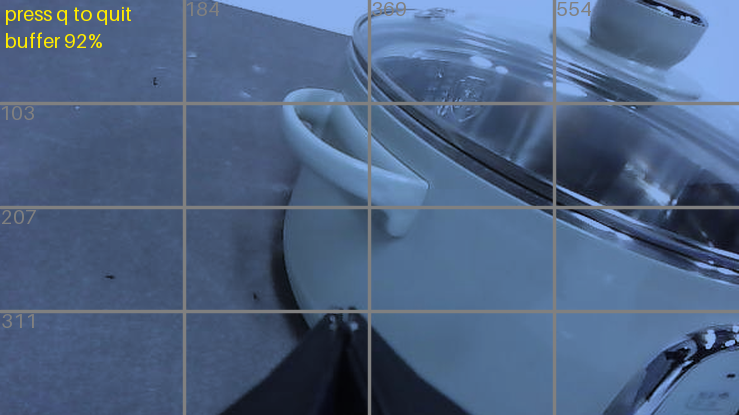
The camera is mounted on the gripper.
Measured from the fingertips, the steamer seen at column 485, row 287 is 9 centimetres away.
